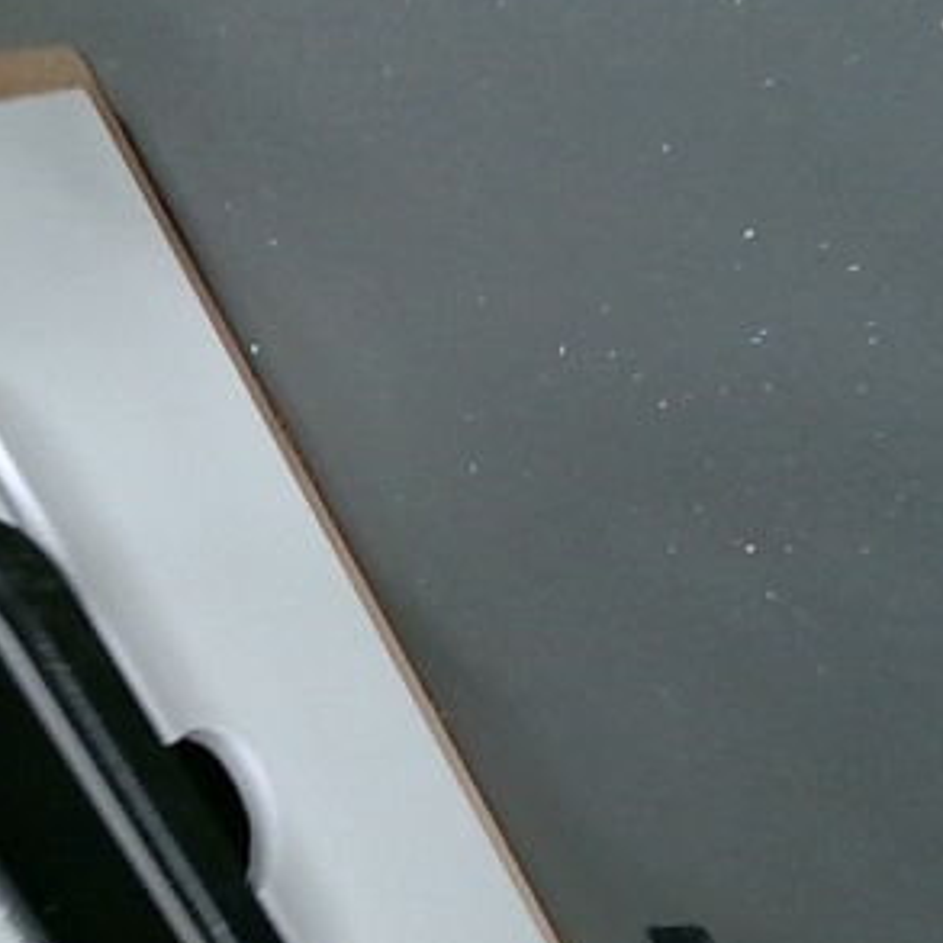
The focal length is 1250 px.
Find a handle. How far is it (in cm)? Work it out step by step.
Position in the image: (20, 722)
Opposite edges: (26, 911), (196, 796)
Span in pixels = √((196 − 26)² + (911 − 796)²) = 205 px
Real span ≈ 3.6 cm
Depth = focal length × real span ÷ span in pixels = 1250 × 3.6 ÷ 205 = 22.0 cm
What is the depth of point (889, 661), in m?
0.329
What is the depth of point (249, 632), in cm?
29.8
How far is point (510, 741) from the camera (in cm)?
37.5
